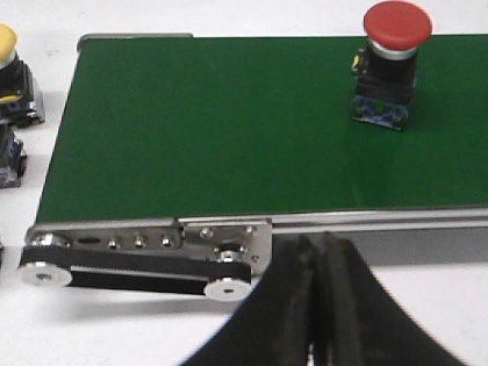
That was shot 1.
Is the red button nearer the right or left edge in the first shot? right
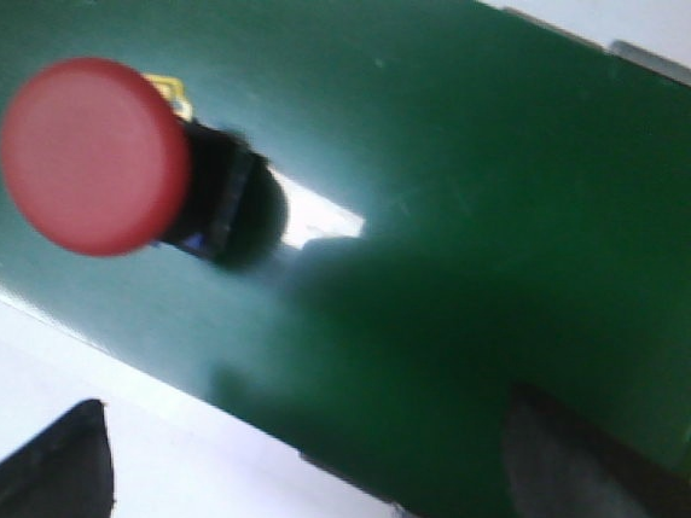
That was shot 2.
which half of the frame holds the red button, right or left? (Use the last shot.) left
